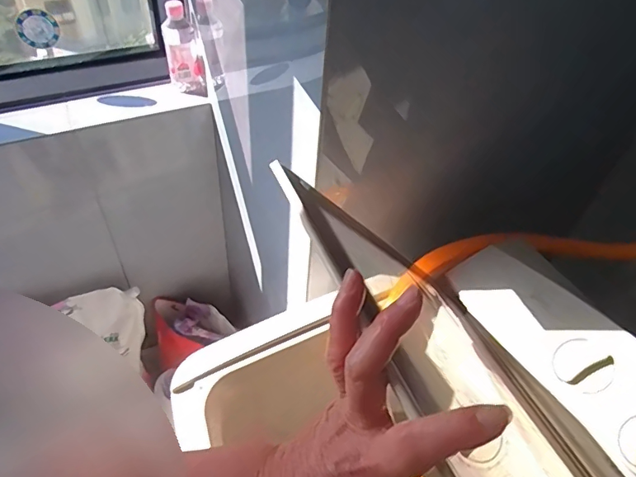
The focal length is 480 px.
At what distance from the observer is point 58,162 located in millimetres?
1012

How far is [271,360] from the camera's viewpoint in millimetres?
594

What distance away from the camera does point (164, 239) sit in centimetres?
128.8

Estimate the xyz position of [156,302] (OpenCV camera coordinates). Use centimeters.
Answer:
(-45.9, 18.1, 133.3)

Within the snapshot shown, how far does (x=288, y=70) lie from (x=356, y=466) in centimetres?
90.4

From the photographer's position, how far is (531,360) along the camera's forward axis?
56.0cm

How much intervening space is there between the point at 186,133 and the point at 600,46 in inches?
30.63

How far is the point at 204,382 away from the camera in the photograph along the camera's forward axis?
1.884ft

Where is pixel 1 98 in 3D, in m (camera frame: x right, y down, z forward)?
(-0.654, -0.289, 0.946)

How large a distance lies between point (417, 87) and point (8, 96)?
2.766 ft

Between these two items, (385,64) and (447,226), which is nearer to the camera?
(385,64)

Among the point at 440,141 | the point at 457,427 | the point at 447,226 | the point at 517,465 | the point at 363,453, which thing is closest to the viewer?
the point at 457,427

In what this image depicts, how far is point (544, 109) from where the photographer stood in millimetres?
677

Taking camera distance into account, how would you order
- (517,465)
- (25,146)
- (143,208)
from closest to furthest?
(517,465)
(25,146)
(143,208)

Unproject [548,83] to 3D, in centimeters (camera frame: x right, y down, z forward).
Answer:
(31.2, -21.0, 65.8)

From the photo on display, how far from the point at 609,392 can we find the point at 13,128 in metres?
1.087

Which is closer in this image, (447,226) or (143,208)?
(447,226)

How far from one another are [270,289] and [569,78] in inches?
33.05

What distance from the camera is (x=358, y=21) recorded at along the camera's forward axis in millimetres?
489

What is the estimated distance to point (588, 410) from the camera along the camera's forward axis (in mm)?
515

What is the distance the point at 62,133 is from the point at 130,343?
0.581 meters

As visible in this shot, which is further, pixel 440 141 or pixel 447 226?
pixel 447 226

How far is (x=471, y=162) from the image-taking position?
27.09 inches
